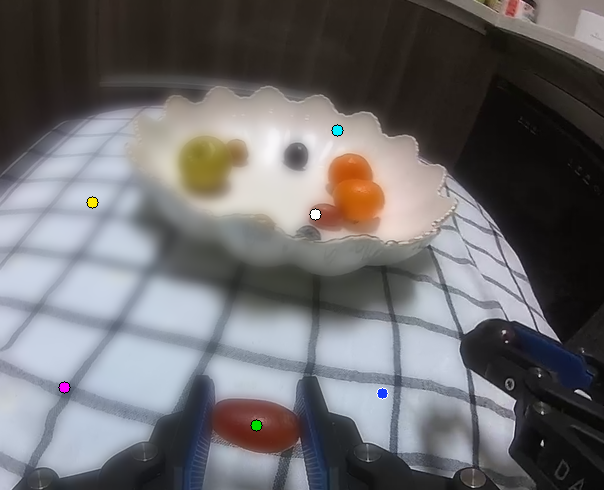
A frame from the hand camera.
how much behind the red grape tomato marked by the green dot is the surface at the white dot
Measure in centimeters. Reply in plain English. 20.8 centimetres more distance.
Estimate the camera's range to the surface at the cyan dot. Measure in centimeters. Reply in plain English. Close to 40.5 centimetres.
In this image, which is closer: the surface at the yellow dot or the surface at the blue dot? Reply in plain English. That's the surface at the blue dot.
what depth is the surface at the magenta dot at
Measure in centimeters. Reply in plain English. Around 15.2 centimetres.
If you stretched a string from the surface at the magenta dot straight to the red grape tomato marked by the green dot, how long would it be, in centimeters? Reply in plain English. The distance is about 13.3 centimetres.
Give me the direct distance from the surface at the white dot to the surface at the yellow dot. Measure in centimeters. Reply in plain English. Roughly 20.0 centimetres in a straight line.
